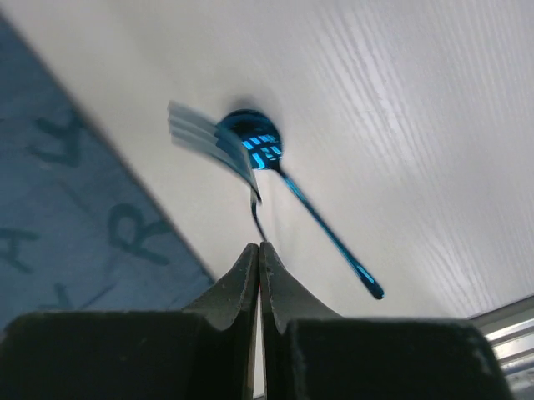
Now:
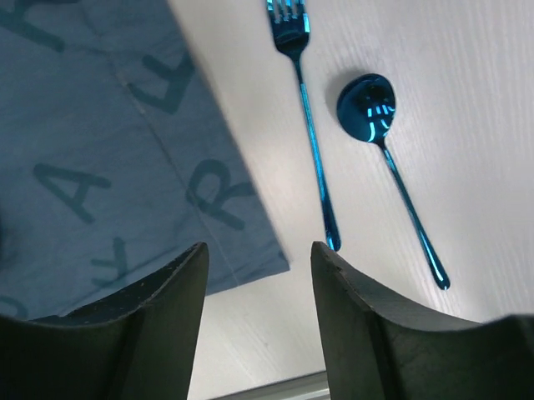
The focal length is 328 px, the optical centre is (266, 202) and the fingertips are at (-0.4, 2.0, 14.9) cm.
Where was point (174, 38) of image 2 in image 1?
[59, 100]
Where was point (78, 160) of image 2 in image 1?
[4, 218]
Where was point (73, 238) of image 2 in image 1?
[18, 288]
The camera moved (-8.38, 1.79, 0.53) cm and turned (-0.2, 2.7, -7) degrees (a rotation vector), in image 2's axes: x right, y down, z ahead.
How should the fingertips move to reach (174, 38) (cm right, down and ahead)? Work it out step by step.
In image 1: (59, 100)
Lens distortion: small
Corrected for the turn = (59, 100) rotated by (0.2, -2.7, 7) degrees = (51, 69)
Parallax in x = 51 - 174 = -123 px
Pixels from centre = 51 - 266 = -215 px
Depth = (focal length · move right - pixels from centre · move ahead) / parallax = (328 · (-8.38) - (-215) · 0.53) / (-123) = (-2748.64 - (-113.95)) / (-123) = -2634.69 / (-123) = 21.4 cm
Right of the camera ≈ -6.1 cm
Down from the camera ≈ -10.8 cm
From the fingertips = (right, down, depth) - fingertips = (-6.1, -10.8, 21.4) - (-0.4, 2.0, 14.9) = (-5.7, -12.8, 6.5) cm
Between the fingers? no
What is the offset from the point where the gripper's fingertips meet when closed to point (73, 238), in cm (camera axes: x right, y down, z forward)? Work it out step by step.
In image 1: (18, 288)
Lens distortion: small
Corrected for the turn = (18, 288) rotated by (0.2, -2.7, 7) degrees = (-16, 257)
Parallax in x = -16 - 73 = -89 px
Pixels from centre = -16 - 266 = -282 px
Depth = (focal length · move right - pixels from centre · move ahead) / parallax = (328 · (-8.38) - (-282) · 0.53) / (-89) = (-2748.64 - (-149.46)) / (-89) = -2599.18 / (-89) = 29.2 cm
Right of the camera ≈ -17.5 cm
Down from the camera ≈ 3.2 cm
From the fingertips = (right, down, depth) - fingertips = (-17.5, 3.2, 29.2) - (-0.4, 2.0, 14.9) = (-17.1, 1.2, 14.3) cm
Between the fingers? no
